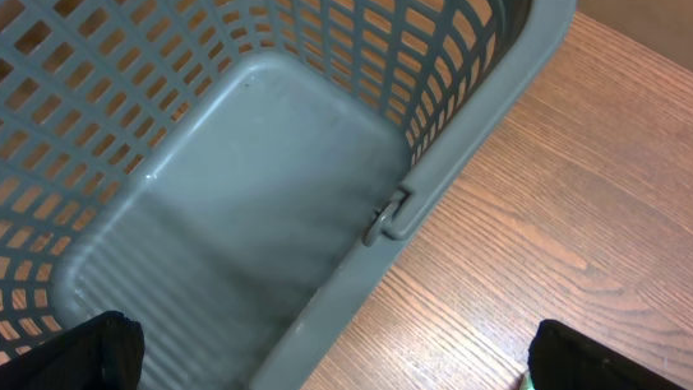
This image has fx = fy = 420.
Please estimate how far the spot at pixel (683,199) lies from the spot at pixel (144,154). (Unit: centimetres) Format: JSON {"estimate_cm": 55.6}
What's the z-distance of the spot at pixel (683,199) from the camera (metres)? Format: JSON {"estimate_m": 0.434}
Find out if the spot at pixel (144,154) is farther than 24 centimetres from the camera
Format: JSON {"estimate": true}
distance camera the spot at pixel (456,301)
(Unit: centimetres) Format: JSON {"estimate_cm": 41.8}
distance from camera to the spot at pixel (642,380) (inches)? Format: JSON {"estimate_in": 2.7}
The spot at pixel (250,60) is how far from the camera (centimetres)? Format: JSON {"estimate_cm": 45.4}
